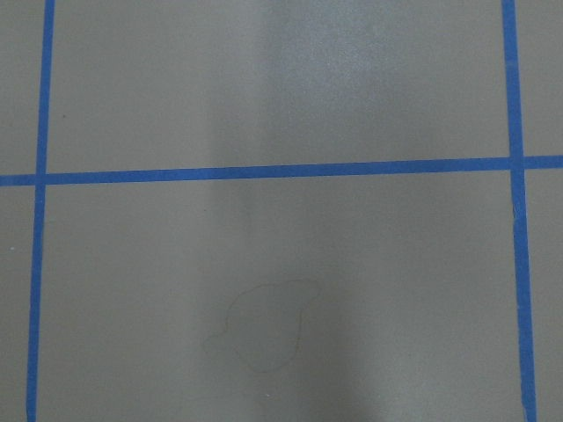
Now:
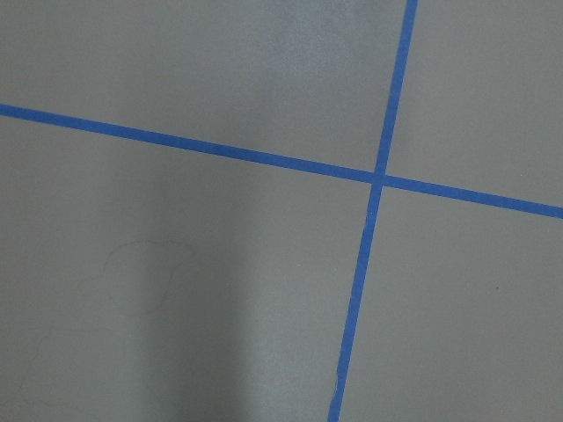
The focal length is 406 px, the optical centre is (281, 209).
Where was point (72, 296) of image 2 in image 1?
[199, 361]
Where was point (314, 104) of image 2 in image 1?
[421, 96]
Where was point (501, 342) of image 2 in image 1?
out of view
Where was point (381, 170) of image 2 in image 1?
[517, 152]
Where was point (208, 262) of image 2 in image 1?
[339, 296]
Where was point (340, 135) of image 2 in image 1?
[460, 124]
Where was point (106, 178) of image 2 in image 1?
[212, 225]
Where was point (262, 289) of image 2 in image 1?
[408, 317]
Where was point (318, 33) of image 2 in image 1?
[407, 21]
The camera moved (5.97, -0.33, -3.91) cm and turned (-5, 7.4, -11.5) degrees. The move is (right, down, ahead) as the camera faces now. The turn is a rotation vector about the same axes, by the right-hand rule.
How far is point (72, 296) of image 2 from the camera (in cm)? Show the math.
Match in image 1: (199, 361)
Lens distortion: small
With the camera's turn undone = (199, 361) rotated by (5, -7.4, 11.5) degrees = (120, 302)
Disparity in x = 120 - 72 = 48 px
Pixels from centre = 120 - 281 = -161 px
Depth = (focal length × move right - pixels from centre × move ahead) / disparity = (406 × 5.97 - (-161) × (-3.91)) / 48 = (2423.82 - 629.51) / 48 = 1794.31 / 48 = 37.4 cm
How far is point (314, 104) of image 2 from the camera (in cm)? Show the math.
Match in image 1: (421, 96)
Lens distortion: small
With the camera's turn undone = (421, 96) rotated by (5, -7.4, 11.5) degrees = (390, 87)
Disparity in x = 390 - 314 = 76 px
Pixels from centre = 390 - 281 = 109 px
Depth = (focal length × move right - pixels from centre × move ahead) / disparity = (406 × 5.97 - 109 × (-3.91)) / 76 = (2423.82 - (-426.19)) / 76 = 2850.01 / 76 = 37.5 cm
